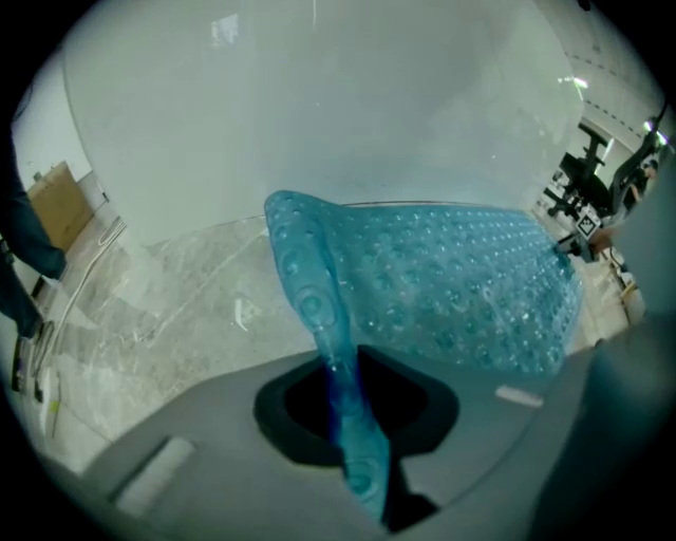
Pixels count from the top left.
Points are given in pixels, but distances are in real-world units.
What's the distance between pixel 278,129 and pixel 459,186?

Around 39.9 cm

State how much farther from the camera pixel 459,186 is than pixel 271,127.

Around 14.9 cm

Estimate the camera's range to pixel 298,127.

Around 17.5 cm

I want to know how far pixel 433,183 is from the camera.

Around 29.6 cm

How far away from the viewer does pixel 429,187 sit?

Around 30.3 cm

Depth reading at pixel 420,132?

Around 20.7 cm

